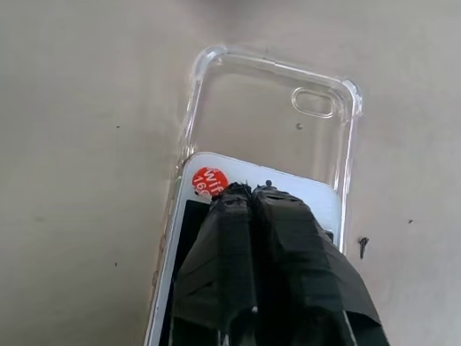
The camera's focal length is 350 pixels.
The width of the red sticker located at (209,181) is 1 cm.
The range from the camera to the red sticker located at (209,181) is 11 cm.
